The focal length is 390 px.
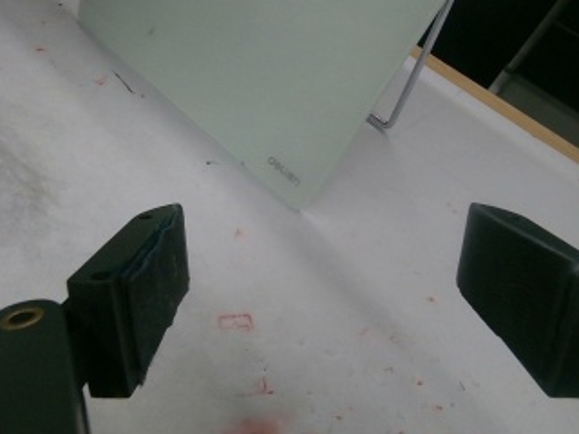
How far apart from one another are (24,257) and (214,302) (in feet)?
0.243

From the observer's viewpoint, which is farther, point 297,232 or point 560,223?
point 560,223

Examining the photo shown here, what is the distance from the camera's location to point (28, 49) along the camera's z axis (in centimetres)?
23.3

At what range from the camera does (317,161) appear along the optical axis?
19.9 centimetres

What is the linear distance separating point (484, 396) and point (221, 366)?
116 mm

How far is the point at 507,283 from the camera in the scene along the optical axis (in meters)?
0.085

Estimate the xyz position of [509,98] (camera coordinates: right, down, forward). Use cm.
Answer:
(86.0, -46.3, 152.0)

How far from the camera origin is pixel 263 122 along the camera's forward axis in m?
0.210

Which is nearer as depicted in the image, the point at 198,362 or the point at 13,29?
the point at 198,362

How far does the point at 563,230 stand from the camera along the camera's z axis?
284mm

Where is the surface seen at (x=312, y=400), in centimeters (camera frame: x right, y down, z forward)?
(0.9, 6.9, 14.8)

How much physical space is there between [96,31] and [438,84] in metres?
0.303

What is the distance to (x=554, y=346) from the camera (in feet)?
0.239

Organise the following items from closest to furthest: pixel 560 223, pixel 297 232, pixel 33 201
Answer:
pixel 33 201 → pixel 297 232 → pixel 560 223

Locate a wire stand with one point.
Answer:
[404,100]

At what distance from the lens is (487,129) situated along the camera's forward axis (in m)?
0.353

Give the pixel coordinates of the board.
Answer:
(272, 82)

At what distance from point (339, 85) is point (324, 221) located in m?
0.070

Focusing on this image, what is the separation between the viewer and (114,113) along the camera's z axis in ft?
0.720
